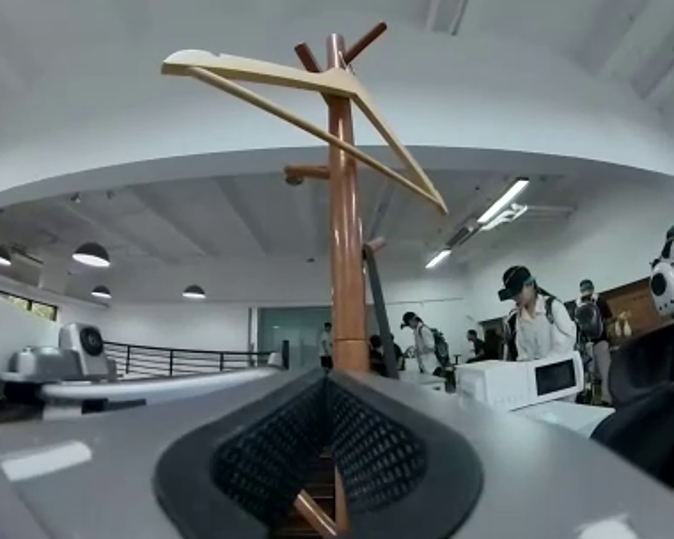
1. Of the two, the spot at (222, 309) and the spot at (566, 148), which is closest to the camera?
(1) the spot at (222, 309)
(2) the spot at (566, 148)
2
2. The spot at (222, 309) is how far from the spot at (371, 4)?
(1) 6.56 m
(2) 10.67 m
1
3. Of the spot at (527, 178) and the spot at (371, 4), which lies nearer to the camera?
(1) the spot at (527, 178)
(2) the spot at (371, 4)
2
4. distance camera the spot at (522, 43)
(1) 0.46 m
(2) 1.55 m
(3) 0.84 m
(4) 0.25 m
2
5. What's the depth of the spot at (141, 153) in this frame?
(1) 2.69 m
(2) 1.23 m
2
6. Looking at this photo, what's the depth of the spot at (180, 343)?
(1) 2.02 m
(2) 1.15 m
(3) 6.22 m
(4) 3.54 m
3
